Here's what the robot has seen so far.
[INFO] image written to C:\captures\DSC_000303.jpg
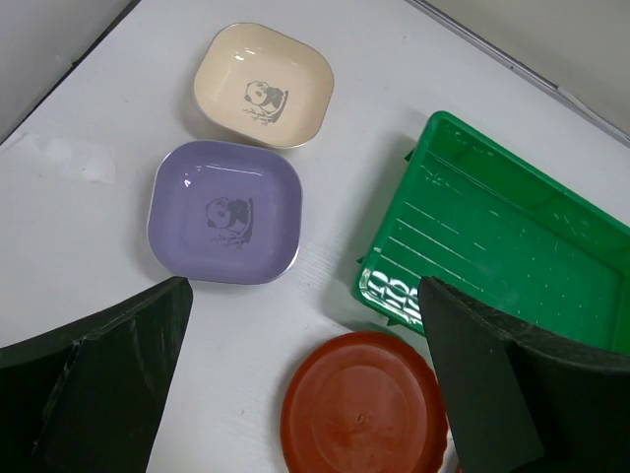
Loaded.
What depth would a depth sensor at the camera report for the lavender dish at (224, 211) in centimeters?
About 40.3cm from the camera.
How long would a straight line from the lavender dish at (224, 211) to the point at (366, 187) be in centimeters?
roughly 16.7cm
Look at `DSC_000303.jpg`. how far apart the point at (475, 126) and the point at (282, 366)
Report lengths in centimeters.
It's about 40.4cm.
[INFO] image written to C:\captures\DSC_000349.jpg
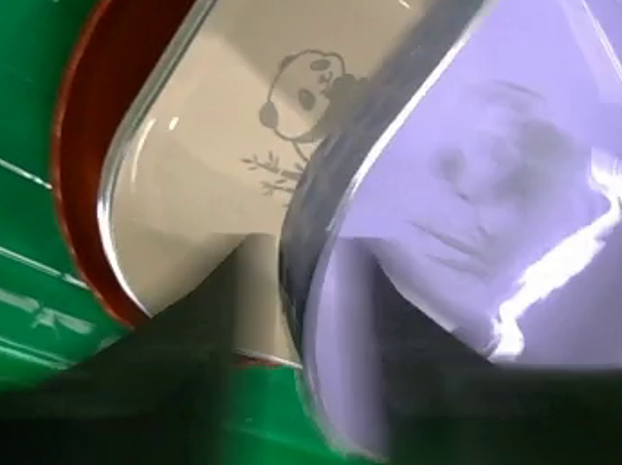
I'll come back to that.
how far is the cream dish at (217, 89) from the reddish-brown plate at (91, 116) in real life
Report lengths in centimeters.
I'd say 3.5cm.
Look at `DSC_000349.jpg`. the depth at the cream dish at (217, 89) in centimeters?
Its depth is about 19.0cm.
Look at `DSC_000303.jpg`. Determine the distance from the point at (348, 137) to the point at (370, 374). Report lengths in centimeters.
Looks like 27.3cm.
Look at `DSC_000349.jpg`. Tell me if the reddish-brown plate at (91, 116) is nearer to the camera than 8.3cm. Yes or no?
No.
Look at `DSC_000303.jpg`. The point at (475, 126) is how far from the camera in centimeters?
That's 52.5cm.
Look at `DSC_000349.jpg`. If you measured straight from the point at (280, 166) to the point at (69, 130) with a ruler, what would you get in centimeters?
roughly 6.5cm
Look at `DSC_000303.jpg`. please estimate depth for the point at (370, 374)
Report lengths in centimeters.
Around 39.7cm.
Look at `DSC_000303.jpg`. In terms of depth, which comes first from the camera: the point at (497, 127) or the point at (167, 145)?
The point at (167, 145) is in front.
